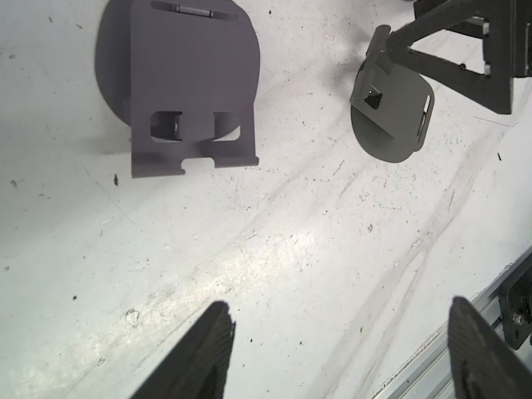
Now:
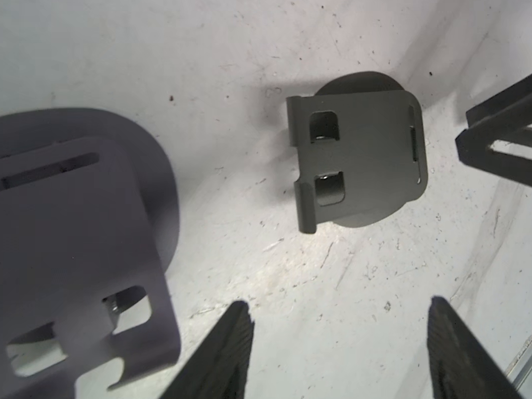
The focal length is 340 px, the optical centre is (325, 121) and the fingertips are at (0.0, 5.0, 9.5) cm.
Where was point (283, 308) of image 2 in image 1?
[303, 192]
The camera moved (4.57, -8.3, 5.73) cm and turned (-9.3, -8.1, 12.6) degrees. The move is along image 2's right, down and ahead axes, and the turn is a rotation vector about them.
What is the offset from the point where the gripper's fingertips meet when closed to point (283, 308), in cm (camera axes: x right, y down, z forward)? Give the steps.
In image 1: (303, 192)
Lens distortion: small
Corrected for the turn = (303, 192) rotated by (9.3, 8.1, -12.6) degrees = (361, 134)
Parallax in y = 134 - 308 = -174 px
Pixels from centre = 134 - 121 = 13 px
Depth = (focal length · move down - pixels from centre · move ahead) / parallax = (340 · (-8.3) - 13 · 5.73) / (-174) = (-2822 - 74.49) / (-174) = -2896.49 / (-174) = 16.6 cm
Right of the camera ≈ -2.1 cm
Down from the camera ≈ 8.6 cm
Offset = (right, down, depth) - fingertips = (-2.1, 8.6, 16.6) - (0.0, 5.0, 9.5) = (-2.1, 3.6, 7.1) cm
If I closed now, would that point be between the fingertips? no
